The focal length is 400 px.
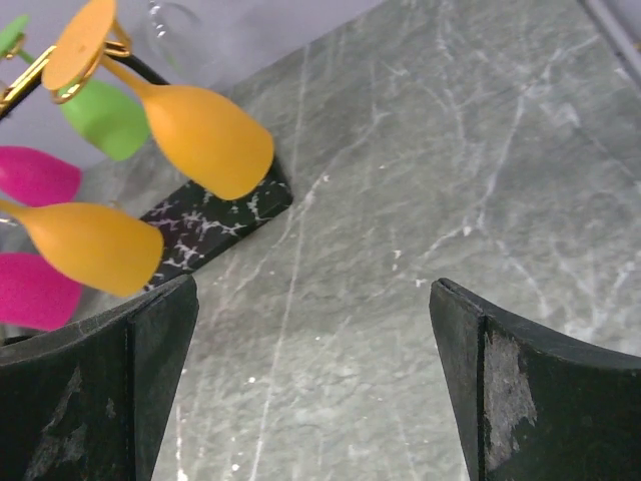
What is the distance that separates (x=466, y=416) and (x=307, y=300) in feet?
1.189

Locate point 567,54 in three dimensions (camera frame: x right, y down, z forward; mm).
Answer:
(264, -202, 430)

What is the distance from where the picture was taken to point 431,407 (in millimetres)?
373

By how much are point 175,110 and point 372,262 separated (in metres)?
0.255

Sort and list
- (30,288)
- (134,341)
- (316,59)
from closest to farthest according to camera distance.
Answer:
(134,341)
(30,288)
(316,59)

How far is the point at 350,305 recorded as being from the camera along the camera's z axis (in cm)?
44.5

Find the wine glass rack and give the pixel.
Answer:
[211,228]

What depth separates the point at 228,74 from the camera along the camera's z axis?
2.138 ft

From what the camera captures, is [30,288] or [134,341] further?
[30,288]

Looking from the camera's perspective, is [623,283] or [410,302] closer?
[623,283]

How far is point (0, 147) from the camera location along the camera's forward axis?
1.701ft

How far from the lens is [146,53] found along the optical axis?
59.4 centimetres

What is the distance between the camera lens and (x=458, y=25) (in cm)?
50.7

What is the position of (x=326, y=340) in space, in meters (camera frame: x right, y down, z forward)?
(-0.002, 0.115, 0.443)

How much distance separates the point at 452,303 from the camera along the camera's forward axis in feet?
0.412

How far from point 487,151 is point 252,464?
1.416 feet

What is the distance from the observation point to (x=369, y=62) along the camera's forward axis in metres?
0.553

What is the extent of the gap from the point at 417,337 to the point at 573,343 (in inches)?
12.89
